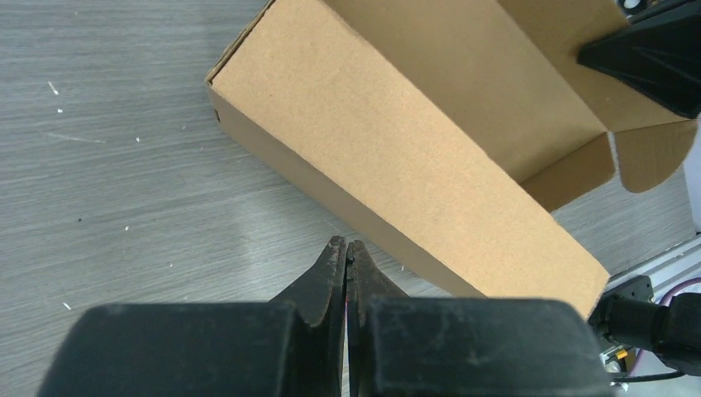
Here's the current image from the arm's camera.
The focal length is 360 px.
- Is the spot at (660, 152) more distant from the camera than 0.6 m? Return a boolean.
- false
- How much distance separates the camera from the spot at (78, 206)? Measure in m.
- 0.274 m or so.
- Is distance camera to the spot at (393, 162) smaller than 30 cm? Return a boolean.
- true
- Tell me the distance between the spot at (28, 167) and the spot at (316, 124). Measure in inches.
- Best guess: 9.7 in.
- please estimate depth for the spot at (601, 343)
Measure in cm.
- Looks like 49.8 cm.
